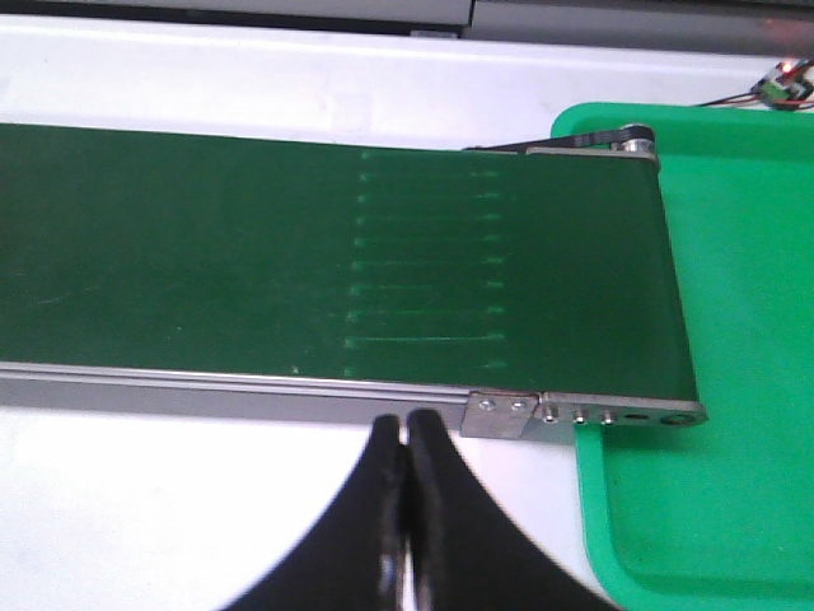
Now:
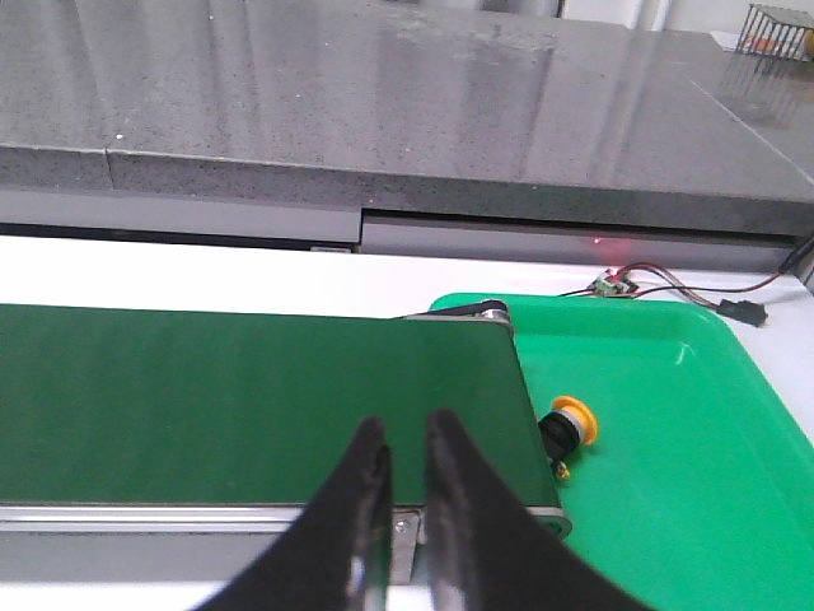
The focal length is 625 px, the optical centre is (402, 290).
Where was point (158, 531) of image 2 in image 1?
[269, 389]
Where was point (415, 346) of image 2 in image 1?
[539, 190]
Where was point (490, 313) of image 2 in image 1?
[632, 145]
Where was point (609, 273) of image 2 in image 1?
[782, 69]
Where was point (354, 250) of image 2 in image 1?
[461, 34]
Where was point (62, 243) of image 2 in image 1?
[131, 29]
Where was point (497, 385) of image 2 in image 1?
[636, 242]
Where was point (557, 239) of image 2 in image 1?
[721, 21]
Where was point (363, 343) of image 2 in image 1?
[477, 184]
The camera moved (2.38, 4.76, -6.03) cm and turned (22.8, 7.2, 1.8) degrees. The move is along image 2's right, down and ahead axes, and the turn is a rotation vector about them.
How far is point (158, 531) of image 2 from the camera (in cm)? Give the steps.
Match in image 1: (269, 389)
Lens distortion: small
Corrected for the turn = (269, 389) rotated by (-22.8, -7.2, -1.8) degrees = (161, 695)
Shift in y = 695 - 531 = 164 px
Pixels from centre = 695 - 290 = 405 px
Depth = (focal length * move down - pixels from centre * move ahead) / shift = (625 * 4.76 - 405 * (-6.03)) / 164 = (2975 - (-2442.15)) / 164 = 5417.15 / 164 = 33.0 cm
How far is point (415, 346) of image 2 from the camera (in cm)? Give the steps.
Match in image 1: (539, 190)
Lens distortion: small
Corrected for the turn = (539, 190) rotated by (-22.8, -7.2, -1.8) degrees = (460, 439)
Shift in y = 439 - 346 = 93 px
Pixels from centre = 439 - 290 = 149 px
Depth = (focal length * move down - pixels from centre * move ahead) / shift = (625 * 4.76 - 149 * (-6.03)) / 93 = (2975 - (-898.47)) / 93 = 3873.47 / 93 = 41.7 cm
